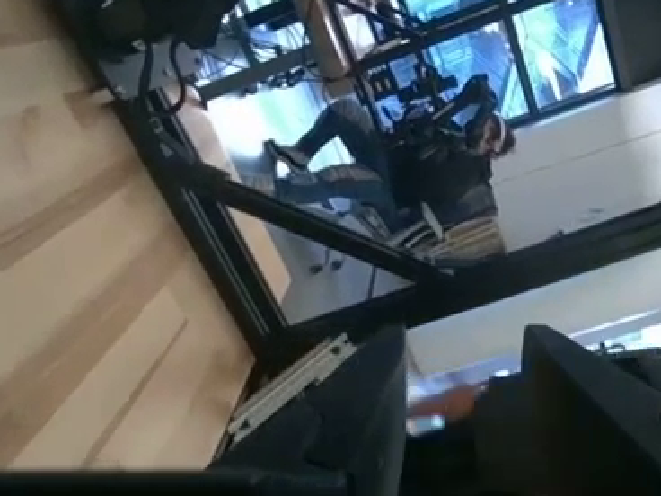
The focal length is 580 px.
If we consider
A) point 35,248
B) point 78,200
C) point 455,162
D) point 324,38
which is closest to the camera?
point 35,248

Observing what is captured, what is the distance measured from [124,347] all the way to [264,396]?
0.549 ft

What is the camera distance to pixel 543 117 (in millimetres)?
4273

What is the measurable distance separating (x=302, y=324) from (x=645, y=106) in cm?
437.5

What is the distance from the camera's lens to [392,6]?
2.252 m

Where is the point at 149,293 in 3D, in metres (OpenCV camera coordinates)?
(-0.153, 0.039, 0.532)

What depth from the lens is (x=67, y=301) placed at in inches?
17.48

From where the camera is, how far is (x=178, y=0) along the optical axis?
517mm

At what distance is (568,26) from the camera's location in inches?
163.46

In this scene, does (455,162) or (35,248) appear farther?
(455,162)

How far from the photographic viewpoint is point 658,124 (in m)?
4.101

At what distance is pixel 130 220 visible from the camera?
544 millimetres

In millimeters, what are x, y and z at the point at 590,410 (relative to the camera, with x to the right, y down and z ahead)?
(33, 21, 71)

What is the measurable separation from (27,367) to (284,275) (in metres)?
0.440

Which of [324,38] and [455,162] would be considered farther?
[455,162]

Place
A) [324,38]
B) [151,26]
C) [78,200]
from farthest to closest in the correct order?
[324,38], [151,26], [78,200]

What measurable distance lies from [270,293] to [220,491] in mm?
668

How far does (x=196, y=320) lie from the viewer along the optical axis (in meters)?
0.586

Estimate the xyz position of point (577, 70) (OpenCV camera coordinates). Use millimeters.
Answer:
(1888, -1361, 4209)

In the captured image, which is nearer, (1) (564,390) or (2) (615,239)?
(1) (564,390)

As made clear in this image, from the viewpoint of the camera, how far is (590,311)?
4254 mm

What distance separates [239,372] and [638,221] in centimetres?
43.6

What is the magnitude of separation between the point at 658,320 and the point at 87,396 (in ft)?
15.233
